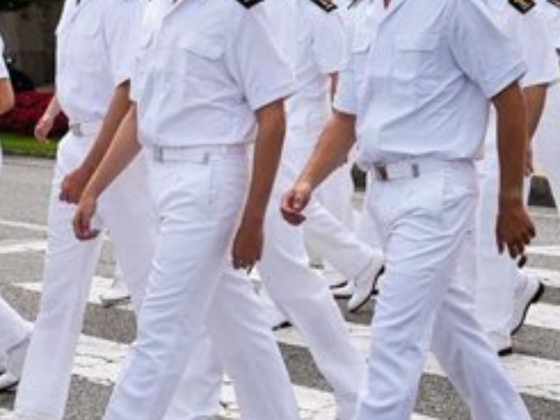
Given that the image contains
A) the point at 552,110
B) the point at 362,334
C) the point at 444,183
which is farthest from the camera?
the point at 552,110

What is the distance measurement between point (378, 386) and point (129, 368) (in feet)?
2.62

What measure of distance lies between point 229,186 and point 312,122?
17.3 feet

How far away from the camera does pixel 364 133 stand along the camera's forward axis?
643 centimetres

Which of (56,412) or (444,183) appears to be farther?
(56,412)

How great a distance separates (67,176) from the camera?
26.2 ft

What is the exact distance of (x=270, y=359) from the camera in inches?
271

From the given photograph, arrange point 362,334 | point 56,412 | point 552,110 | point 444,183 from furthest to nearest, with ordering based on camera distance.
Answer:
1. point 552,110
2. point 362,334
3. point 56,412
4. point 444,183

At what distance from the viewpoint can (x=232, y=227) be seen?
651 cm

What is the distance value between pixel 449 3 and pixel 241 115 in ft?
2.54

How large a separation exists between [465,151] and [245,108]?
0.76 m

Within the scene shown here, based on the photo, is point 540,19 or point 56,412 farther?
point 540,19

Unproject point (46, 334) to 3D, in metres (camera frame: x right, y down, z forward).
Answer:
(-0.90, 0.48, 7.88)

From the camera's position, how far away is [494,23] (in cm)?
628

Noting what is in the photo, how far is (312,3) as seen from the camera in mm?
11648

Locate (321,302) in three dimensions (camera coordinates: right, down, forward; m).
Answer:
(0.15, 0.33, 7.32)

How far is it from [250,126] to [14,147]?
21769 millimetres

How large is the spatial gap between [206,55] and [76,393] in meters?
2.80

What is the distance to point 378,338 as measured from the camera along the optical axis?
6.14 metres

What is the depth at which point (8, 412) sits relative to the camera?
8385mm

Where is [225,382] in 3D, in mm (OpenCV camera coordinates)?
(-243, 761, 9033)

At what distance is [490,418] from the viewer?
6593 millimetres
